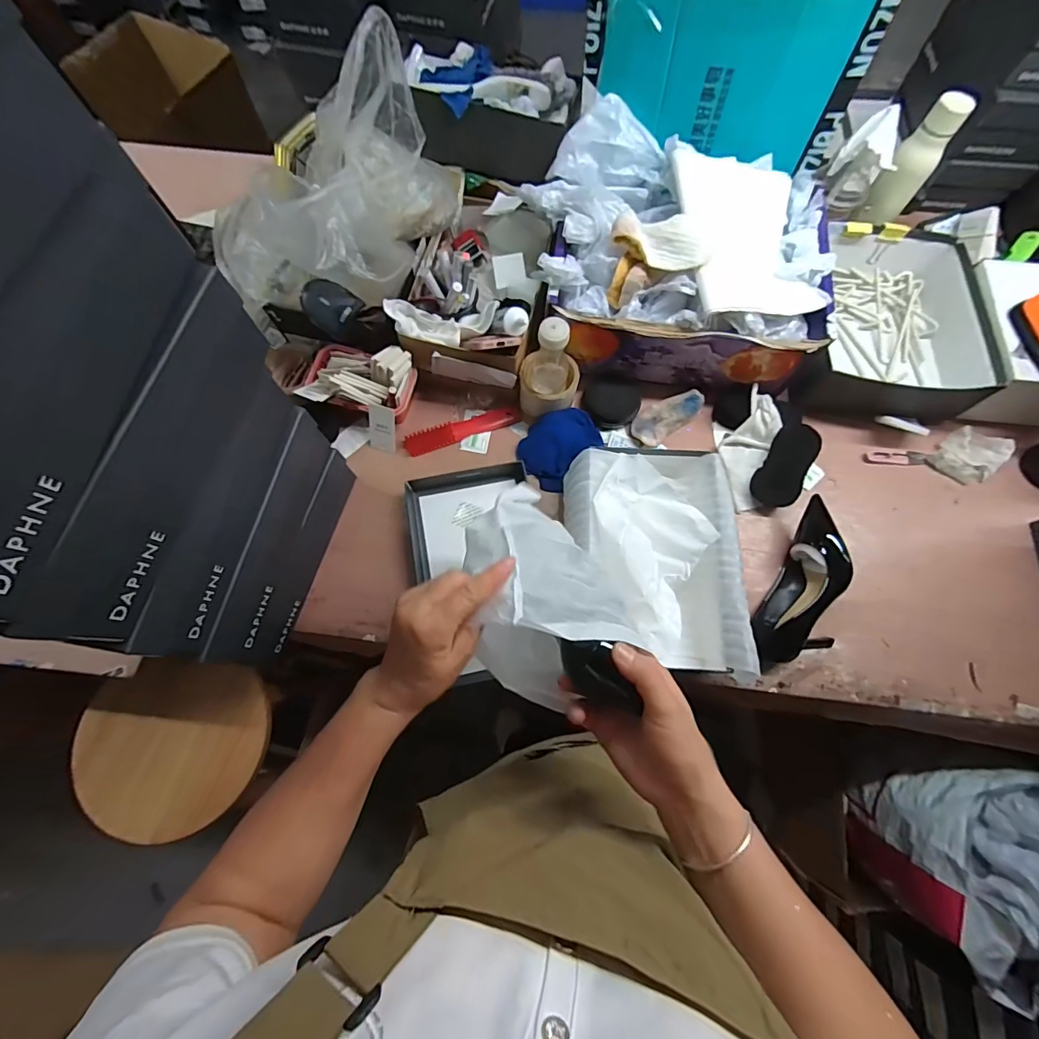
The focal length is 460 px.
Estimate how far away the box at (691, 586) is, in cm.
63.0
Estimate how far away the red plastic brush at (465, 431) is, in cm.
74.9
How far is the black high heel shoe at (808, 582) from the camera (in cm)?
64.4
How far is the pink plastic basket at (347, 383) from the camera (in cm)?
72.7
